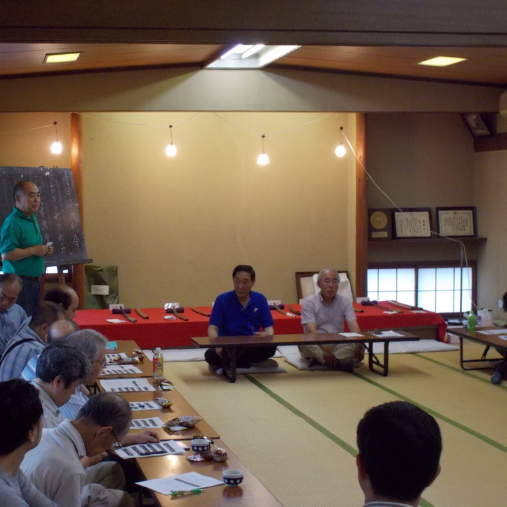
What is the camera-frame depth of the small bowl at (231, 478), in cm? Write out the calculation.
Edges: (222, 477), (243, 477)
Real size across the line of sight ≈ 8.5 cm
Size in the image = 243 − 222 = 21 px
Focal length ≈ 1090 px
Distance from the camera = focal length × real size / size in the image = 1090 × 8.5 / 21 = 441.2 cm
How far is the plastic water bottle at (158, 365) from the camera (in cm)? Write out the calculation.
Edges: (158, 347), (158, 380)
Real size across the line of sight ≈ 20.9 cm
Size in the image = 380 − 347 = 33 px
Distance from the camera = focal length × real size / size in the image = 1090 × 20.9 / 33 = 690.3 cm
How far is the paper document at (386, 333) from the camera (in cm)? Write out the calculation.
Edges: (372, 333), (402, 333)
Real size across the line of sight ≈ 24.2 cm
Size in the image = 402 − 372 = 30 px
Distance from the camera = focal length × real size / size in the image = 1090 × 24.2 / 30 = 879.3 cm
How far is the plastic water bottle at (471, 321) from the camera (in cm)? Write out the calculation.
Edges: (471, 310), (471, 330)
Real size across the line of sight ≈ 16.8 cm
Size in the image = 330 − 310 = 20 px
Distance from the camera = focal length × real size / size in the image = 1090 × 16.8 / 20 = 915.6 cm
